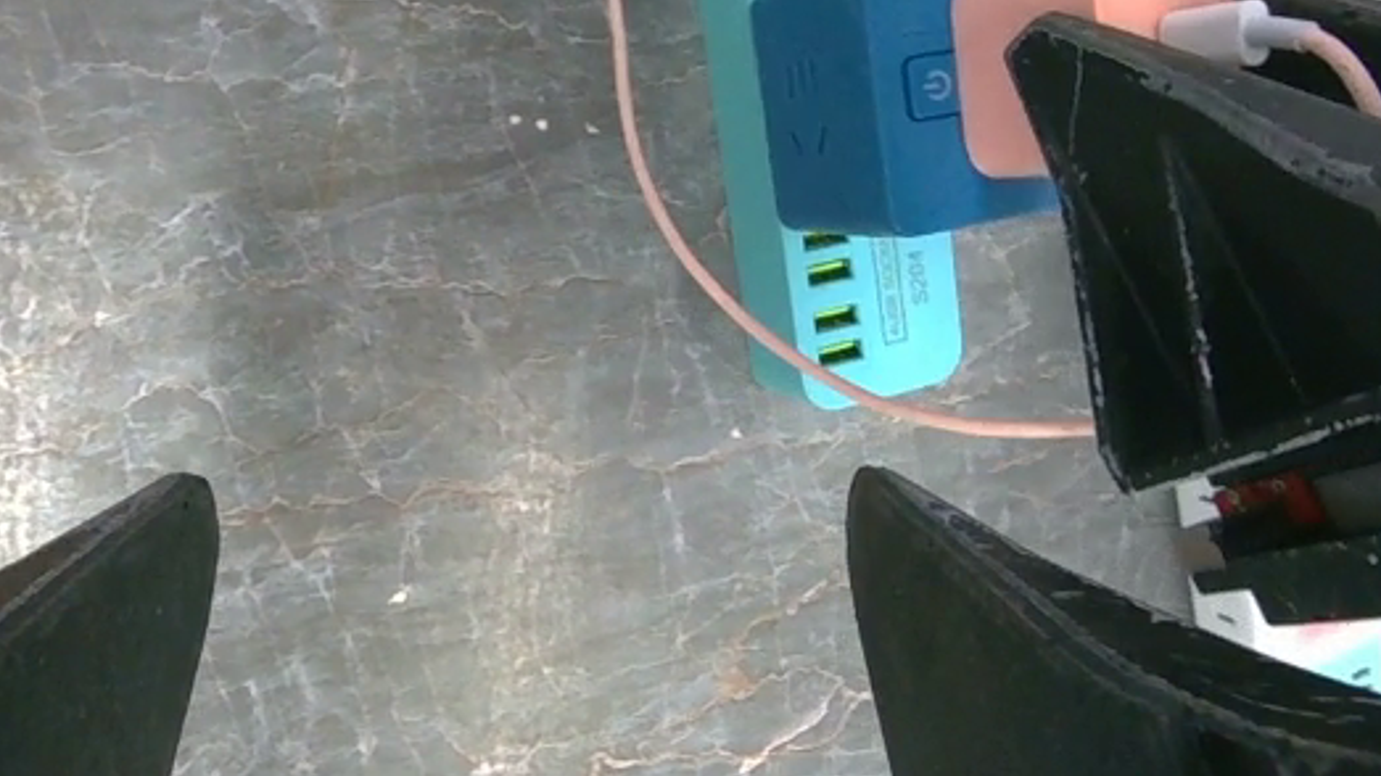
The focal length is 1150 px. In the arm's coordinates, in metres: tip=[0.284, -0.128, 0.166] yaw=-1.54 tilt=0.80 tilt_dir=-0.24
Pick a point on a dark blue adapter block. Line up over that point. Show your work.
Dark blue adapter block: at (875, 175)
Where the gripper would land: (377, 361)
Error right in the image: about 0.091 m
Error up in the image: about 0.045 m
Image right, in the arm's axes = (cos(yaw), sin(yaw)) = (cos(-1.54), sin(-1.54)) = (0.031, -1.000)
Image up, in the arm's axes = (-sin(yaw), cos(yaw)) = (1.000, 0.031)
Move = error right * image right + error up * image up = 0.091 * (0.031, -1.000) + 0.045 * (1.000, 0.031) = (0.048, -0.090) m
Target = tip + move = (0.284, -0.128) + (0.048, -0.090) = (0.332, -0.218) m
Length of the move = sqrt(0.048^2 + (-0.090)^2) = 0.102 m
Lined up before moving (within 0.02 m)? 0.102 >= 0.02, so no
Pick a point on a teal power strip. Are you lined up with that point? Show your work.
Teal power strip: at (854, 294)
Where the gripper would land: (377, 361)
Error right in the image: about 0.120 m
Error up in the image: about 0.016 m
Image right, in the arm's axes = (cos(yaw), sin(yaw)) = (cos(-1.54), sin(-1.54)) = (0.031, -1.000)
Image up, in the arm's axes = (-sin(yaw), cos(yaw)) = (1.000, 0.031)
Move = error right * image right + error up * image up = 0.120 * (0.031, -1.000) + 0.016 * (1.000, 0.031) = (0.020, -0.120) m
Target = tip + move = (0.284, -0.128) + (0.020, -0.120) = (0.304, -0.248) m
Length of the move = sqrt(0.020^2 + (-0.120)^2) = 0.122 m
Lined up (within 0.02 m)? 0.122 >= 0.02, so no
